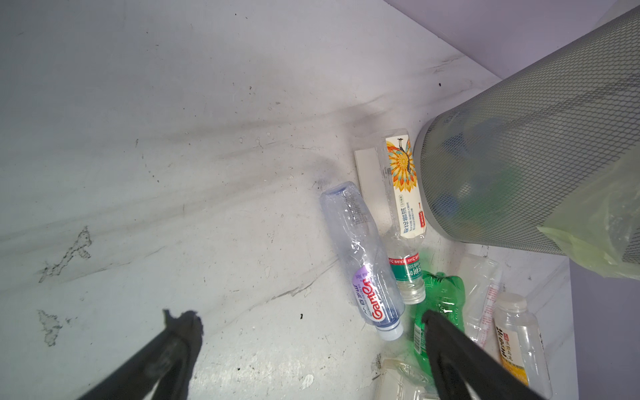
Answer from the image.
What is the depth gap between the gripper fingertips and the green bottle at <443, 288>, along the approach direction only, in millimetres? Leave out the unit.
154
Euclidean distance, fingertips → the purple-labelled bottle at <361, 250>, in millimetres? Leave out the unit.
166
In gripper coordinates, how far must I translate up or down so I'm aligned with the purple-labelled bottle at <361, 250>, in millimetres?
77 down
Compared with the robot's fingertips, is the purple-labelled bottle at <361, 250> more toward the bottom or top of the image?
top
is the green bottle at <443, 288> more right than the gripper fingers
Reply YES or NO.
YES
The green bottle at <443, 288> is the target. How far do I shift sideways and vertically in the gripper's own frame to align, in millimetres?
172 right; 151 down
